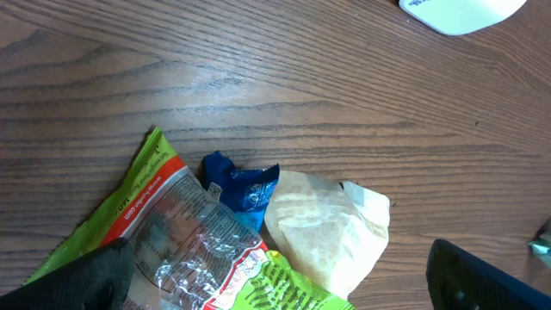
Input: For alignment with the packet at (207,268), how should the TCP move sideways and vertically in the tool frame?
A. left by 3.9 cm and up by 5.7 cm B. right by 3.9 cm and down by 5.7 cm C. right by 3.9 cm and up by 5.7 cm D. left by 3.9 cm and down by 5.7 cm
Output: D
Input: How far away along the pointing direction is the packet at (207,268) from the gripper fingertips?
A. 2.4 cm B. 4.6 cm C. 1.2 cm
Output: B
